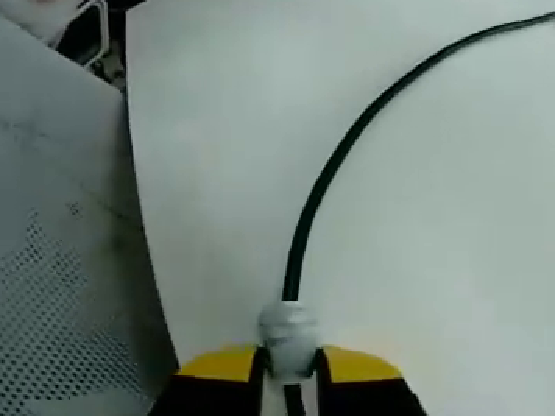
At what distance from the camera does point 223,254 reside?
15.4 cm

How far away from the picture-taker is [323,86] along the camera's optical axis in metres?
0.195

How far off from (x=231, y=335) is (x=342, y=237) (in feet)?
0.214

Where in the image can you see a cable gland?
(290,329)

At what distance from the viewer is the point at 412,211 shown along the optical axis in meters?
0.142

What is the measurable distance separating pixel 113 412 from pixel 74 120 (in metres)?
0.197

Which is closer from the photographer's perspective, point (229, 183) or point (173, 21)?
point (229, 183)

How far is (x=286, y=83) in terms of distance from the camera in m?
0.204

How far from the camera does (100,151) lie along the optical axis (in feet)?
0.712

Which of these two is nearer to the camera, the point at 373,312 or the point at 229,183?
the point at 373,312

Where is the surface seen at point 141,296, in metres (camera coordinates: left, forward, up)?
(0.084, 0.185, -0.054)

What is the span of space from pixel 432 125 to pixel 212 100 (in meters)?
0.142

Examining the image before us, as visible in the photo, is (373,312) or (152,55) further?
(152,55)

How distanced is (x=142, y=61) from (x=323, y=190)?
0.236 metres

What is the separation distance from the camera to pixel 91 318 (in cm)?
15.3

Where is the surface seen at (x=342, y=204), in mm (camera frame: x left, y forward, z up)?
(-30, 152, 1)

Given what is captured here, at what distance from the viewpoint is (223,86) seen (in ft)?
0.716

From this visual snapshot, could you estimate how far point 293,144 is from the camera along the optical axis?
0.177 meters
